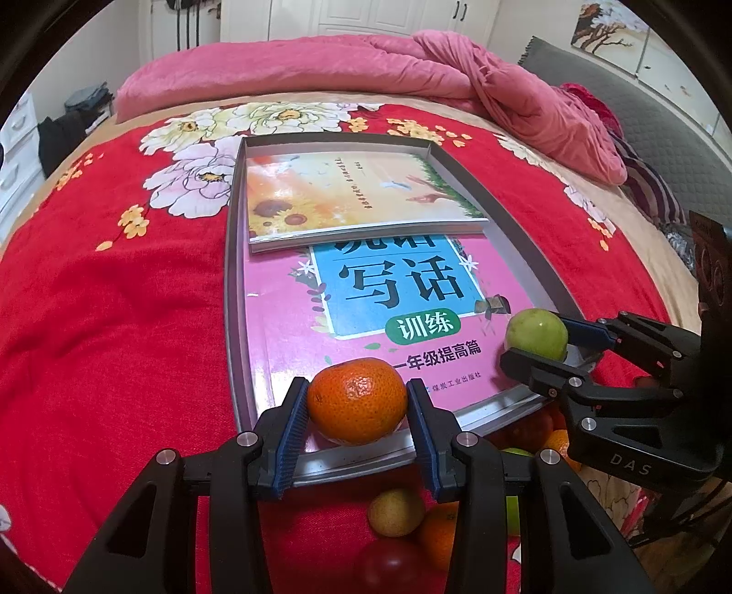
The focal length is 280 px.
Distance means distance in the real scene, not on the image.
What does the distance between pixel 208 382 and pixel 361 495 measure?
3.83 inches

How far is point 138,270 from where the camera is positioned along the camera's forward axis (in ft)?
0.501

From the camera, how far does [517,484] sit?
0.061 m

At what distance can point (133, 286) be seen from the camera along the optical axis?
15.0cm

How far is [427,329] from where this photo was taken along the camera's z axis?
0.169m

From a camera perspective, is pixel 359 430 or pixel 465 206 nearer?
pixel 359 430

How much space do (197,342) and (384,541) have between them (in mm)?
145

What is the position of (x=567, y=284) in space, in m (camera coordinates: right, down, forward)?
(0.204, -0.028, 0.224)

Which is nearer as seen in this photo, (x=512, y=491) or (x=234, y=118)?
(x=512, y=491)

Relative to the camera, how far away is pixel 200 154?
243mm

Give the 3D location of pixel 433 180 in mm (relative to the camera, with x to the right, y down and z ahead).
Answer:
(77, -142, 270)

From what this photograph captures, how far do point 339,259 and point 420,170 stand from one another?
0.168m

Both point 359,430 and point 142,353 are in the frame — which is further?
point 142,353

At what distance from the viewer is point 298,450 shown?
89 millimetres

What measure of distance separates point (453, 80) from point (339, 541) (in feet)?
2.852

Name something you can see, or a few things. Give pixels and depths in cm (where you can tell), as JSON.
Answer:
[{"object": "grey tray", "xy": [234, 293]}, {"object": "rumpled pink duvet", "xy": [526, 101], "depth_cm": 41.4}, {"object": "orange mandarin", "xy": [358, 400], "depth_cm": 9.8}, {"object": "small yellow fruit", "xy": [396, 512], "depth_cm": 10.1}]

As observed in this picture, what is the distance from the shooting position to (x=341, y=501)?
0.112m

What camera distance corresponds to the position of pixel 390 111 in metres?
0.374
